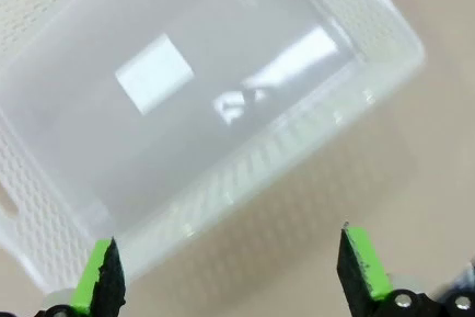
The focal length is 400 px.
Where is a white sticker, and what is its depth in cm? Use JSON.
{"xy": [158, 70], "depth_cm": 29.4}
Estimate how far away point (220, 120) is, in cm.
29.3
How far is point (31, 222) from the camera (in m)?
0.267
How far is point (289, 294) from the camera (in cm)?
30.1
